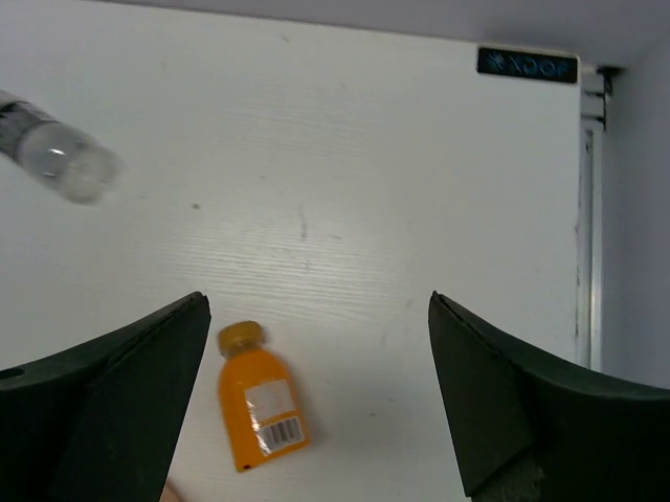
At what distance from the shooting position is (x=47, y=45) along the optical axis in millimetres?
435

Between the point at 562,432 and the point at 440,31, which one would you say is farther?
the point at 440,31

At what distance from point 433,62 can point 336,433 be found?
0.394 metres

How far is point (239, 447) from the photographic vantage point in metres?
0.328

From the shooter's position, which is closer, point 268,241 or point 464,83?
point 268,241

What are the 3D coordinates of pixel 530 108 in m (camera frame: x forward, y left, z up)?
(0.431, -0.207, 0.158)

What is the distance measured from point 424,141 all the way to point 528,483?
388 millimetres

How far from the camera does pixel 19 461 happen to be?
61 mm

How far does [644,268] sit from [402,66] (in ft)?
1.039

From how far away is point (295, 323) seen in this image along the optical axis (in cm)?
39.7

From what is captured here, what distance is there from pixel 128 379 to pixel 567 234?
1.413ft

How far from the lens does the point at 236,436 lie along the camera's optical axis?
33.2 centimetres

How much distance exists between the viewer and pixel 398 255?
0.407 m

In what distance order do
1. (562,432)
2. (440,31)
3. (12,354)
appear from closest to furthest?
(562,432) < (12,354) < (440,31)

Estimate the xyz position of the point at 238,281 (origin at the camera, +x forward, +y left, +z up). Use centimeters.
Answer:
(40.2, 9.5, -2.4)

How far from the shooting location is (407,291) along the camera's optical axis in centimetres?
40.2

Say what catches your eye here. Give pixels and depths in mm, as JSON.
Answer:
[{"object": "tabletop", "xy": [345, 157], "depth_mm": 421}, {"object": "orange bottle", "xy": [263, 413], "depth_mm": 331}, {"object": "small dark sticker", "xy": [526, 65], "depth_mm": 438}]

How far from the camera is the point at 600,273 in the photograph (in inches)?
16.16
